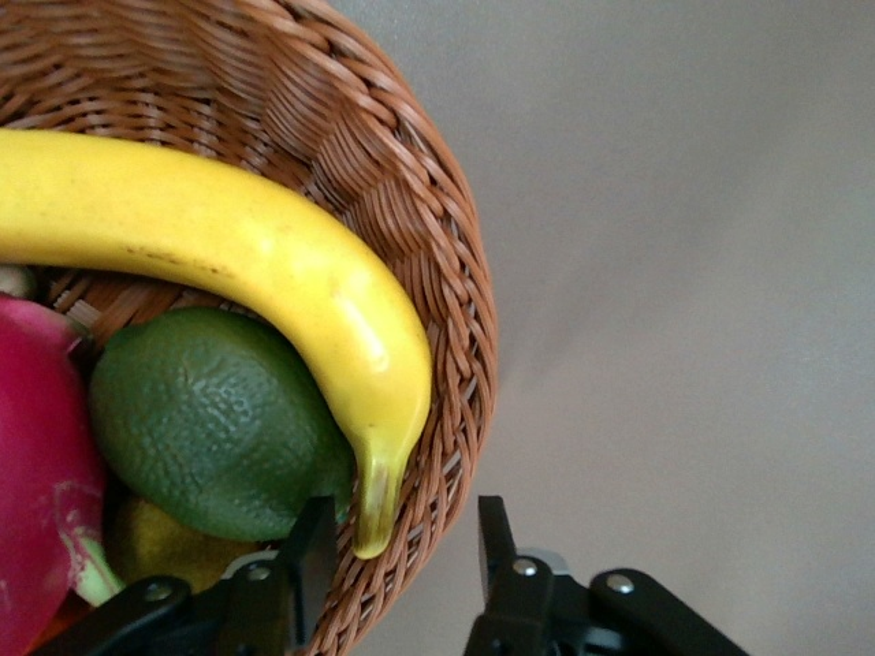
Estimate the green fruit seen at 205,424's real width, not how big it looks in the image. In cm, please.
6 centimetres

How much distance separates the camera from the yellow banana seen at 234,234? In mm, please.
136 millimetres

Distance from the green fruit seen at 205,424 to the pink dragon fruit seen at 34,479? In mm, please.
38 millimetres

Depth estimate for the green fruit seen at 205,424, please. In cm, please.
13 centimetres

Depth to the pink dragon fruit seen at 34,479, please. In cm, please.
12 centimetres

